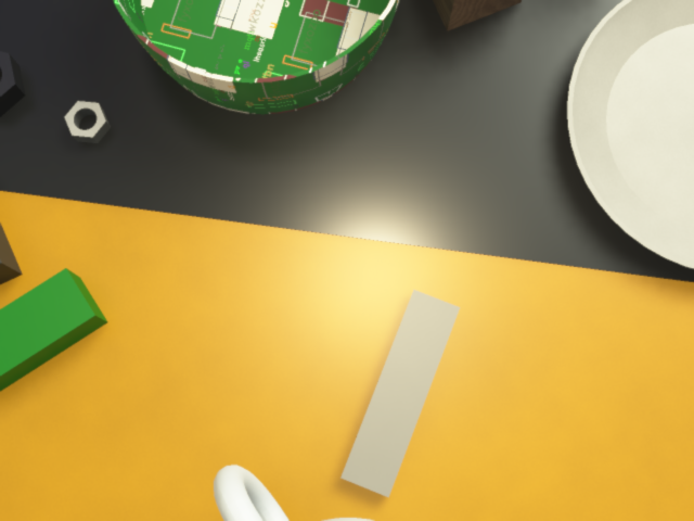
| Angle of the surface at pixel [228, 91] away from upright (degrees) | 5 degrees |
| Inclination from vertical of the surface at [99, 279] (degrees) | 90 degrees |
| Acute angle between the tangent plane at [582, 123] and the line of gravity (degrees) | 58 degrees |
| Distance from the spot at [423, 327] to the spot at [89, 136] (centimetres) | 17 cm |
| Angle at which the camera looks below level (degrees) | 78 degrees |
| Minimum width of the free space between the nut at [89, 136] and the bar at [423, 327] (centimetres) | 15 cm |
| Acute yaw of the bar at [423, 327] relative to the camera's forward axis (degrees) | 22 degrees |
